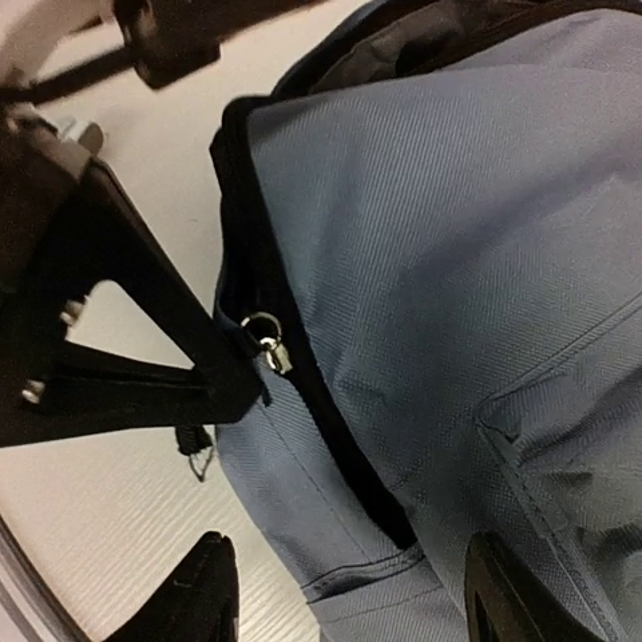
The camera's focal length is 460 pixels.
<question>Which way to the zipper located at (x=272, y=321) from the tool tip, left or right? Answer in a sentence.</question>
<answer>Measured against the claw, the zipper located at (x=272, y=321) lies left.</answer>
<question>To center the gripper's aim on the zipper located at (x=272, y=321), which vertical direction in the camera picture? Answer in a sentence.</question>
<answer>To face the zipper located at (x=272, y=321) head-on, the arm should shift in its camera frame up.</answer>
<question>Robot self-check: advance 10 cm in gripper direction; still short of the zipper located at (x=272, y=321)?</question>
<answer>No.</answer>
